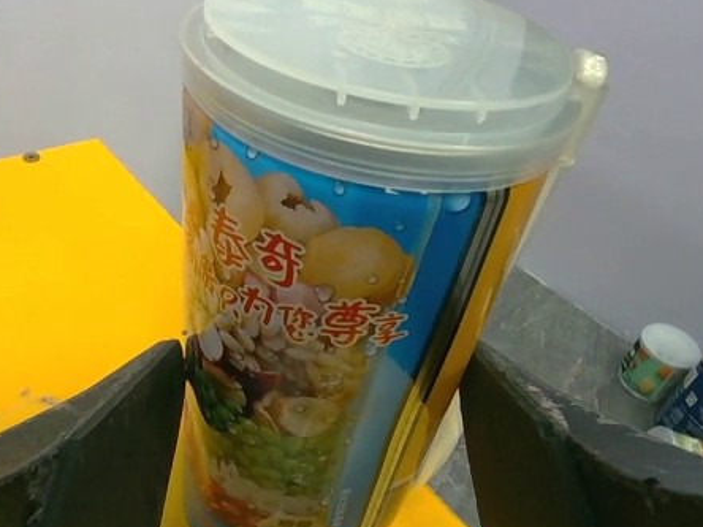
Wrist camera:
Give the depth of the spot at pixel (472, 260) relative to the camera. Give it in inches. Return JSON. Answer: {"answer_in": 3.8}
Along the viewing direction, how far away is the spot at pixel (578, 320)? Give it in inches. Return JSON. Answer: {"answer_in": 32.9}
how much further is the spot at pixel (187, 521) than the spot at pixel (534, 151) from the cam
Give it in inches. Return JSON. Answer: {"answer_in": 3.4}
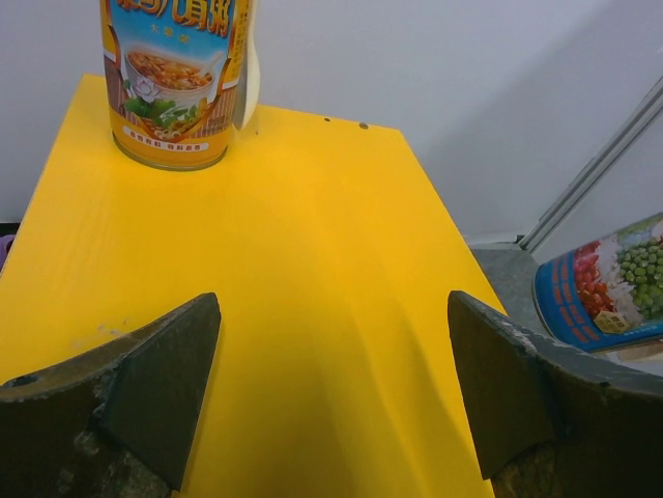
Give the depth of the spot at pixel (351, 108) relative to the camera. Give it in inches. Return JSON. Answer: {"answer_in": 21.8}
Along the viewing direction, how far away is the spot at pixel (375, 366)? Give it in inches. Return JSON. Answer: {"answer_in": 6.9}
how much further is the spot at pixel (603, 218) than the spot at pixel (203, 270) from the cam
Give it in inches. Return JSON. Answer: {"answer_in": 25.2}
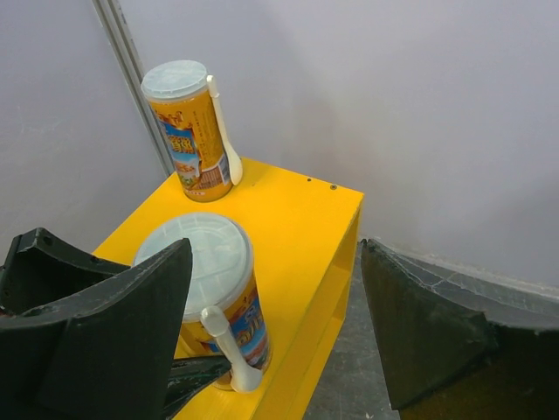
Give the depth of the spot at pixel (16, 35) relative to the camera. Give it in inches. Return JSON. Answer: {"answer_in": 21.0}
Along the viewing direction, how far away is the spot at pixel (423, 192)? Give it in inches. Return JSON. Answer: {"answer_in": 24.2}
